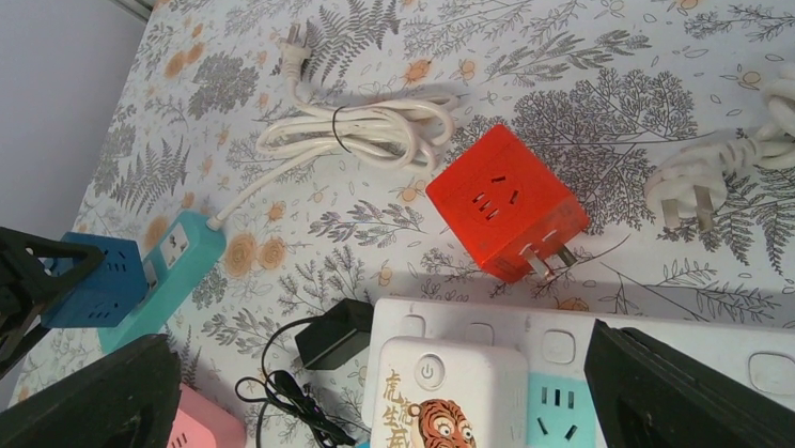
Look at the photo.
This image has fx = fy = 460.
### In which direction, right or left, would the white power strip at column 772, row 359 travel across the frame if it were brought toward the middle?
Left.

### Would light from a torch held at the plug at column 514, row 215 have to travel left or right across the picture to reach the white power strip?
Right.

